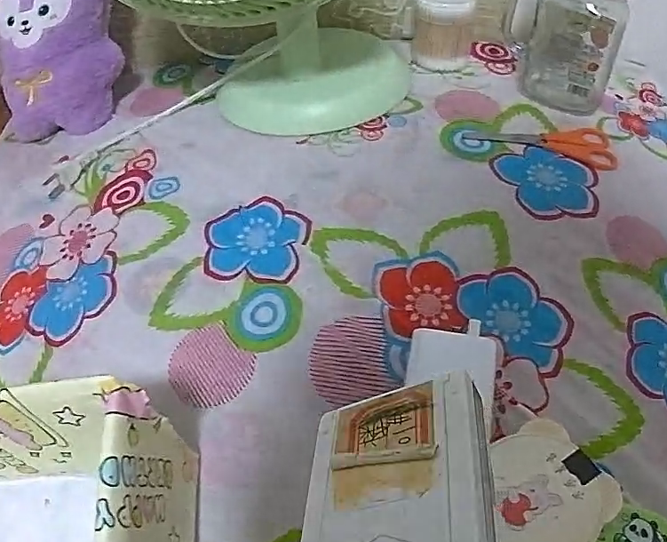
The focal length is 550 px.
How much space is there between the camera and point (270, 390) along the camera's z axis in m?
0.298

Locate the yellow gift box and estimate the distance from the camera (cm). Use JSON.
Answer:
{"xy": [14, 525], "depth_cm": 25.3}

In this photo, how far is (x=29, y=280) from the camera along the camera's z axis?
380mm

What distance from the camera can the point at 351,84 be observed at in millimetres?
456

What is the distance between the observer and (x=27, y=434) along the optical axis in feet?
0.721

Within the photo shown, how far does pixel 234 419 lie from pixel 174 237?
0.506ft

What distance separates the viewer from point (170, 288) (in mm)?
353

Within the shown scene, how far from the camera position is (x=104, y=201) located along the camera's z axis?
42.3cm

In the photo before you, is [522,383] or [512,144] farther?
[512,144]

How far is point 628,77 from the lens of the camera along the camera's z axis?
50.3cm

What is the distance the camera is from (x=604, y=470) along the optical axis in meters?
0.251

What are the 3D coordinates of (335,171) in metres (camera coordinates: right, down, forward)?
(0.000, -0.077, 0.411)

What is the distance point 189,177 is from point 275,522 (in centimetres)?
28.0

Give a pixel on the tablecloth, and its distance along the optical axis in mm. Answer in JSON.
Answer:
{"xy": [297, 188], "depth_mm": 402}

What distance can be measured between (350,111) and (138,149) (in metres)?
0.184

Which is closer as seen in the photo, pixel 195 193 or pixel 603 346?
pixel 603 346

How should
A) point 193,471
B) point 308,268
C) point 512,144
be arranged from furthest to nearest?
point 512,144 → point 308,268 → point 193,471

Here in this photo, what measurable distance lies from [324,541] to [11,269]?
0.390 m

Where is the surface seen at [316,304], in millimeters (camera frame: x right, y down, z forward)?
(-10, 20, 333)
